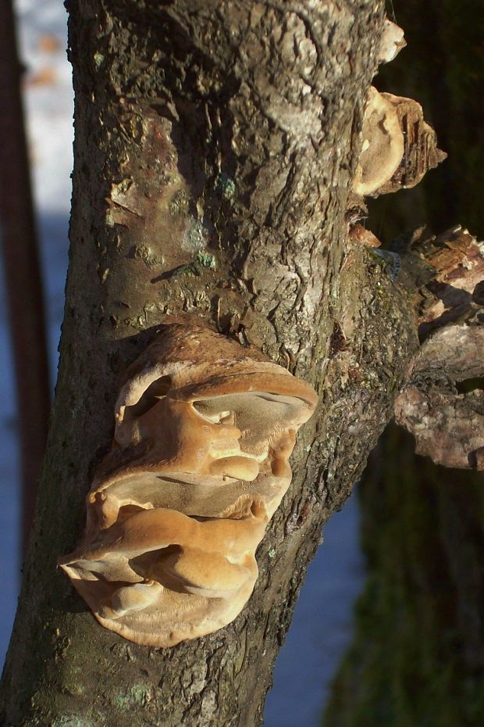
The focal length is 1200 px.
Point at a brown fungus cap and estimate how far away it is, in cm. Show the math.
Location: (188, 486)
Edge pixels: (134, 641), (235, 343)
Apparent size = √((235 − 134)² + (641 − 343)²) = 315 px
Actual size ≈ 14.0 cm
Distance from the camera = focal length × actual size ÷ apparent size = 1200 × 14.0 ÷ 315 = 53.3 cm
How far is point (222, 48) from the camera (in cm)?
50.7
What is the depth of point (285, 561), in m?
0.635
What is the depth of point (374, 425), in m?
0.652
